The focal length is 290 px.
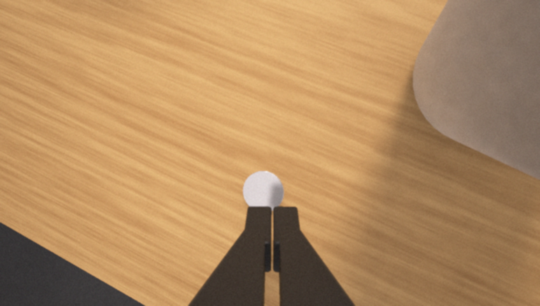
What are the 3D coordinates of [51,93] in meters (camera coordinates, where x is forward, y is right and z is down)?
(0.179, -0.134, -0.037)

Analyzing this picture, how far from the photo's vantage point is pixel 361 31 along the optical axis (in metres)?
0.139

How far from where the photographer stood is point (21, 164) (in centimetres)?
18.9

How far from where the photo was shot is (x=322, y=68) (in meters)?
0.144

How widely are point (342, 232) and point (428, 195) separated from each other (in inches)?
1.77

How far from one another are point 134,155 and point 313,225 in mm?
110

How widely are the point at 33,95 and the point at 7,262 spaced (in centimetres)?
180.4

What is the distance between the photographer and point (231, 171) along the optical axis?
159mm

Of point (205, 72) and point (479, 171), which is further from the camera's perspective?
point (205, 72)

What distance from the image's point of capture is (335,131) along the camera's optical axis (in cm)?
14.5

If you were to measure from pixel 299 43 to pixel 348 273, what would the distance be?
120 mm

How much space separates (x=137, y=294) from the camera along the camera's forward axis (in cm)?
17.9

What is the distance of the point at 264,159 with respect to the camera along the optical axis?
154 millimetres

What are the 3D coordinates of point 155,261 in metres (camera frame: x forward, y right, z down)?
(0.174, -0.068, 0.065)

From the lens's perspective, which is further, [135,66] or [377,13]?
[135,66]

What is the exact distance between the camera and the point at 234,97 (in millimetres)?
155

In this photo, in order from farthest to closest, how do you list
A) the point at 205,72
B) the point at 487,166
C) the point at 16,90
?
the point at 16,90 > the point at 205,72 > the point at 487,166

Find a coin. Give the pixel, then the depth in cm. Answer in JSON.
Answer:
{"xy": [263, 190], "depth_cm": 15.4}
